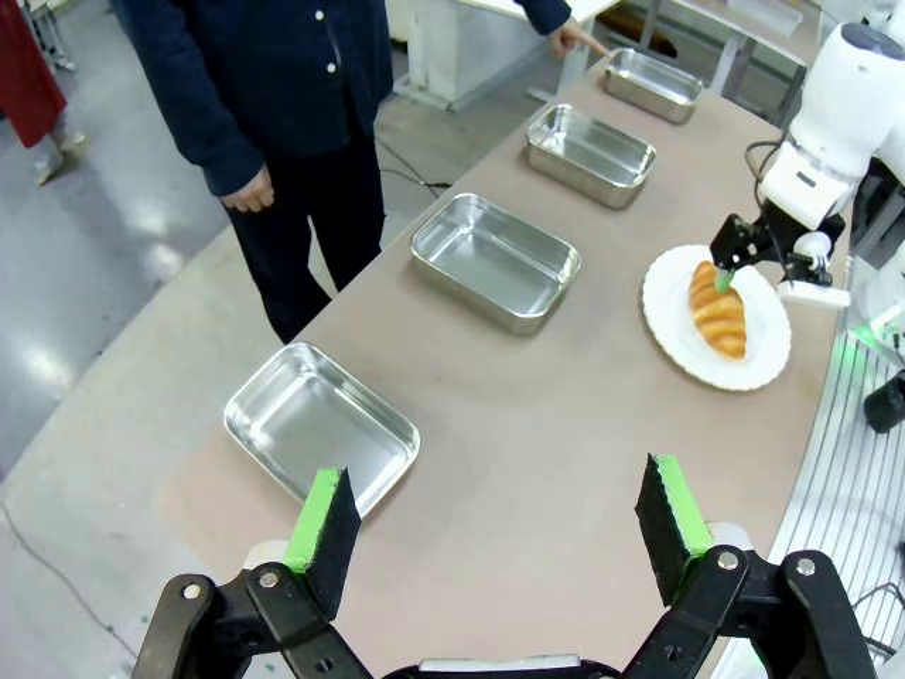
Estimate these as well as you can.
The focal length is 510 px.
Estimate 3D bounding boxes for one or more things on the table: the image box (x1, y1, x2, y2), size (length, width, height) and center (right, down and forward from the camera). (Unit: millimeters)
silver metal tray: [223, 342, 420, 516]; [176, 128, 50]; [-134, 97, 506] mm
silver metal tray: [411, 194, 580, 335]; [185, 135, 50]; [47, -89, 618] mm

